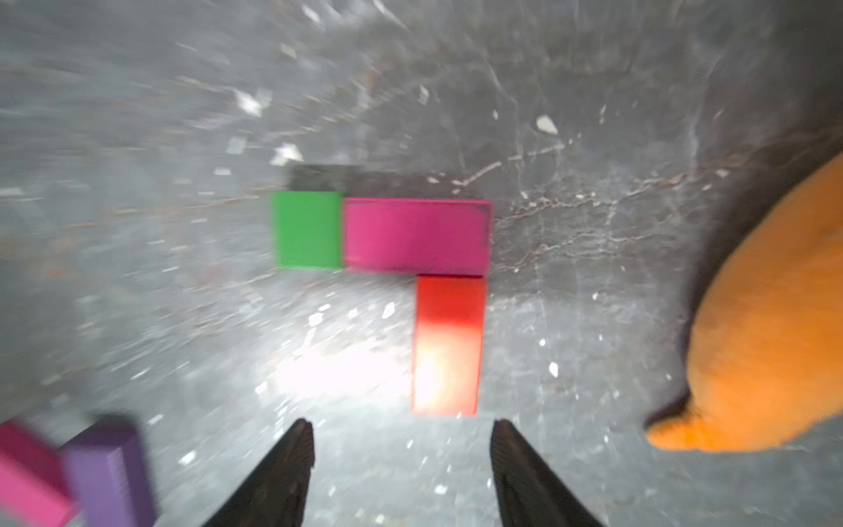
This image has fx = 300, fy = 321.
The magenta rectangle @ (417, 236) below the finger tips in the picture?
no
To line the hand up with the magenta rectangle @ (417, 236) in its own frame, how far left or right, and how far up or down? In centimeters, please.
right 0.2 cm, up 4.4 cm
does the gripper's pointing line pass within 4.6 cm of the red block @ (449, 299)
yes
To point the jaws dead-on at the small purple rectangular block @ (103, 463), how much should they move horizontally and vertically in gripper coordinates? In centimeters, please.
left 15.8 cm, down 6.7 cm
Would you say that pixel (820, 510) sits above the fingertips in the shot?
no
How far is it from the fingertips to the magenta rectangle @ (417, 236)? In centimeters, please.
6.5 cm
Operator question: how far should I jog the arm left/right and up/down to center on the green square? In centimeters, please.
left 4.2 cm, up 4.3 cm
